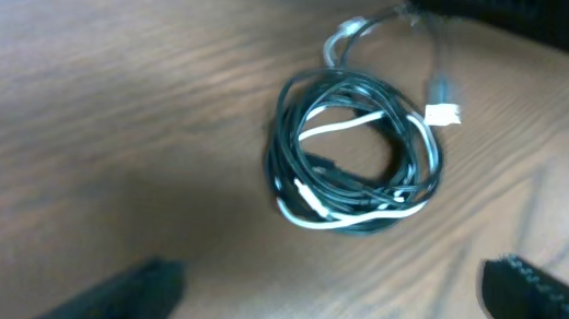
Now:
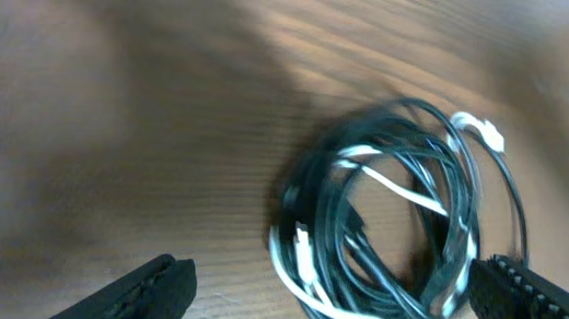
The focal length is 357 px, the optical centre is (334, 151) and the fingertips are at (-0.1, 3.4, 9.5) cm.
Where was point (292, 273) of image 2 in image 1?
[314, 217]
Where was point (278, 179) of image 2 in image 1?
[263, 175]
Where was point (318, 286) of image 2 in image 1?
[334, 213]
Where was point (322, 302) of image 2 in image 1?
[341, 220]
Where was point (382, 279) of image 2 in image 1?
[366, 192]
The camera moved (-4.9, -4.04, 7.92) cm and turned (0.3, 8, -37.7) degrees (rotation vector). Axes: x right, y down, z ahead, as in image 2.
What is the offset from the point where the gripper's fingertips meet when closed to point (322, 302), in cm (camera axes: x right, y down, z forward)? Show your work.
Match in image 1: (341, 220)
Lens distortion: small
Corrected for the turn = (341, 220) rotated by (-0.3, -8, 37.7) degrees = (249, 197)
Shift in y = 197 - 302 = -105 px
Pixels from centre = 197 - 151 = 46 px
Depth = (focal length × move down - pixels from centre × move ahead) / shift = (357 × (-4.04) - 46 × 7.92) / (-105) = (-1442.28 - 364.32) / (-105) = -1806.6 / (-105) = 17.2 cm
Right of the camera = (x - centre x) × depth / focal length = (322 - 334) × 17.2 / 357 = -0.6 cm
Down from the camera = (y - centre y) × depth / focal length = (302 - 151) × 17.2 / 357 = 7.3 cm
From the fingertips = (right, down, depth) - fingertips = (-0.6, 7.3, 17.2) - (-0.1, 3.4, 9.5) = (-0.5, 3.9, 7.7) cm
Would the fingertips close on that exact spot? no
